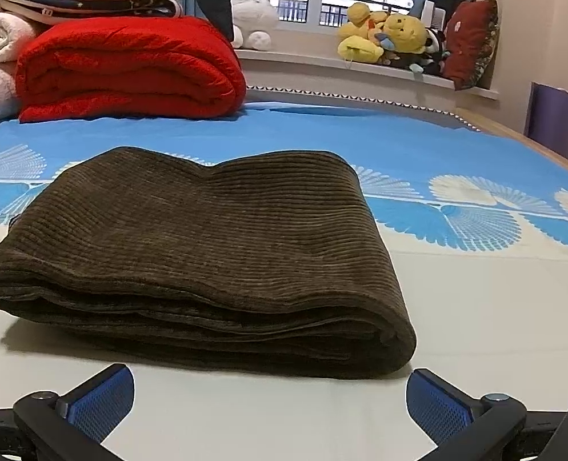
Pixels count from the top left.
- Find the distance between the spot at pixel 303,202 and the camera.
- Measured from the camera, the spot at pixel 303,202 is 414 mm away.
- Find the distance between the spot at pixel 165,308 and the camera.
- Measured from the camera, the spot at pixel 165,308 is 255 mm away.
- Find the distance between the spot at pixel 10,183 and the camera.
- Measured from the camera, the spot at pixel 10,183 is 549 mm away.
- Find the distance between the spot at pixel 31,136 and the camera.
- Measured from the camera, the spot at pixel 31,136 is 778 mm away.
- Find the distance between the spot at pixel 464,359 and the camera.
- Measured from the camera, the spot at pixel 464,359 is 305 mm away.
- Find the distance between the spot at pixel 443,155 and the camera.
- Measured from the camera, the spot at pixel 443,155 is 897 mm away.
